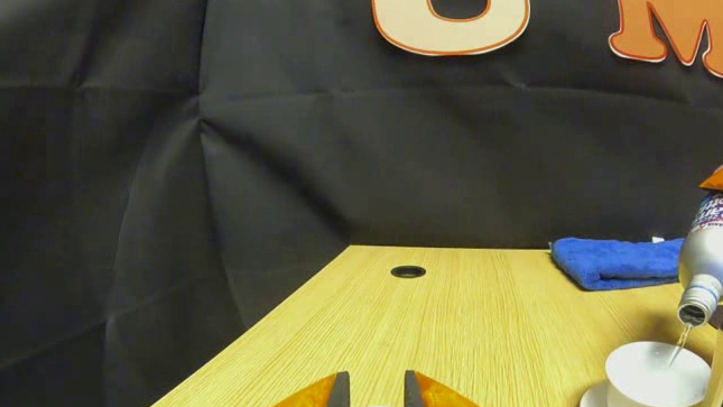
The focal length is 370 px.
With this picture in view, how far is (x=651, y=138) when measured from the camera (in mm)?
478

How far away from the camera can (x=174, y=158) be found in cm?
56.2

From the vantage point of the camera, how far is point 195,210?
0.614 metres

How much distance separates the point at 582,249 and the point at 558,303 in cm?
16.3

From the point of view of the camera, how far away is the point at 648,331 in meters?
0.279

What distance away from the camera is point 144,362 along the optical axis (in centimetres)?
45.3

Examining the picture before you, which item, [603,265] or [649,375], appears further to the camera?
[603,265]

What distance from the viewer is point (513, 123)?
0.561 m

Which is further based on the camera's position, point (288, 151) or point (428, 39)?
point (288, 151)

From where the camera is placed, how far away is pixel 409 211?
65.7 centimetres

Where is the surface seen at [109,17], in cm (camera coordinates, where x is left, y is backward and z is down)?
(39.3, -38.3, -34.3)

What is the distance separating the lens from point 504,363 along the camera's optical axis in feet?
0.924

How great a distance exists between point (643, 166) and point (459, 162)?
13.96 inches

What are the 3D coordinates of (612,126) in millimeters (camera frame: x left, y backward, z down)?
(-434, -503, -164)

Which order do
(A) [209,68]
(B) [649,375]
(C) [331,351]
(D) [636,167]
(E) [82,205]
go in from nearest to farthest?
(B) [649,375]
(C) [331,351]
(E) [82,205]
(D) [636,167]
(A) [209,68]

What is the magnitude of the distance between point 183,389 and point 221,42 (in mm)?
663

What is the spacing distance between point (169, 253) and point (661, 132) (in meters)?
0.905

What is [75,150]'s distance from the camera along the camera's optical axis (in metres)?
0.376

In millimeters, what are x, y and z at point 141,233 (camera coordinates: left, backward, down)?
(349, -492, 47)

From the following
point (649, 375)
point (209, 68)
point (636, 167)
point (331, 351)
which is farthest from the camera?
point (209, 68)

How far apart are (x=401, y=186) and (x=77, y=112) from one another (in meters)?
0.558

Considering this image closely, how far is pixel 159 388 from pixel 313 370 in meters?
0.402

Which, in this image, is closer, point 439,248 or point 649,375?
point 649,375
